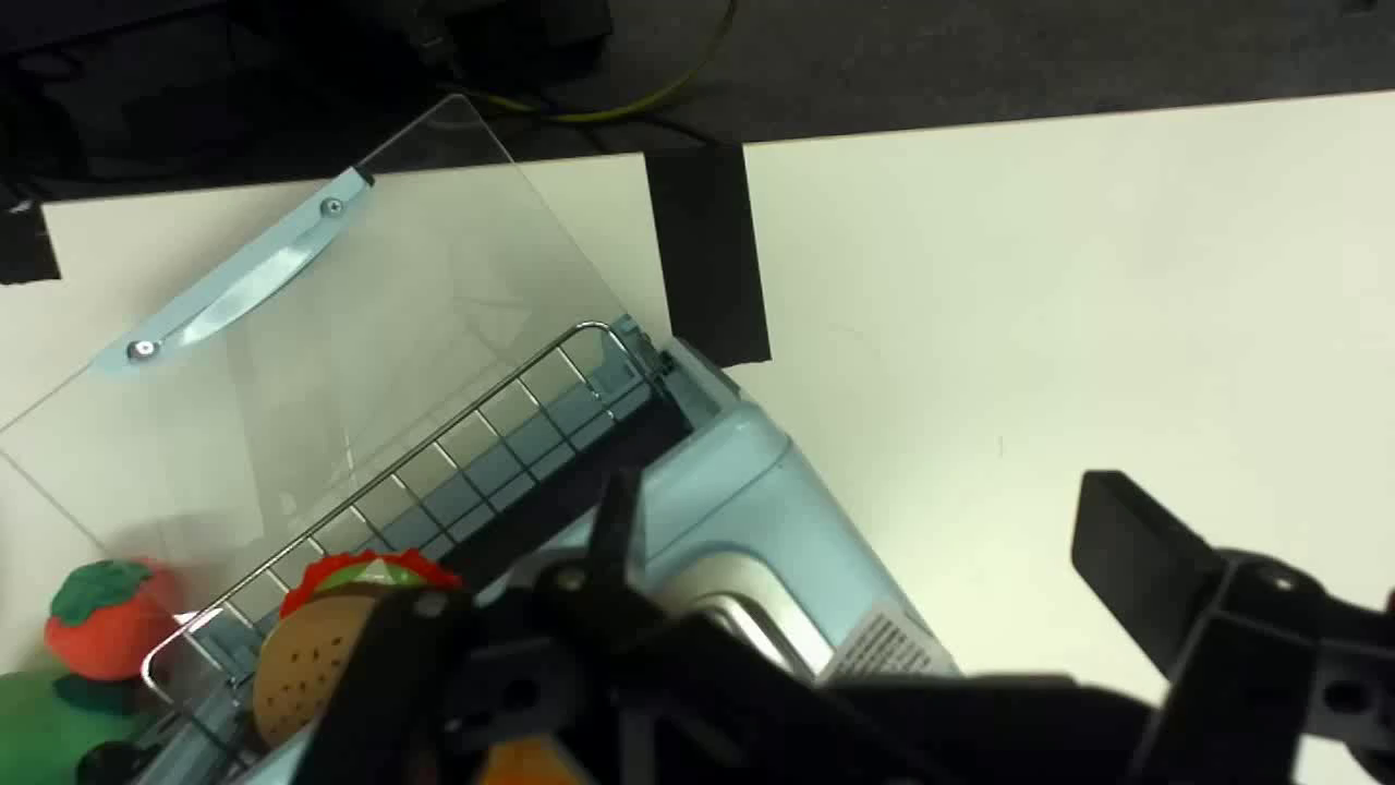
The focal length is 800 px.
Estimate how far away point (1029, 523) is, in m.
0.47
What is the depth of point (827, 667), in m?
0.18
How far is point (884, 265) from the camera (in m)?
0.42
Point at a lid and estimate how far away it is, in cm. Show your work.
Pixel: (317, 352)
Endpoints: (76, 525), (542, 201)
Span in the image = sqrt((542 - 76)^2 + (525 - 201)^2) = 568 px
Physical span: about 27.5 cm
Depth = focal length * physical span / span in the image = 800 * 27.5 / 568 = 38.7 cm
